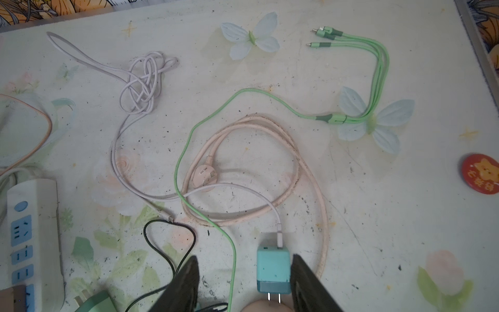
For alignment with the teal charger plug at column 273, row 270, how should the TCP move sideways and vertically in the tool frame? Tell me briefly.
You'd go 3.6 cm to the right and 11.0 cm down.
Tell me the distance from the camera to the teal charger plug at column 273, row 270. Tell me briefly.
It's 20.7 cm away.
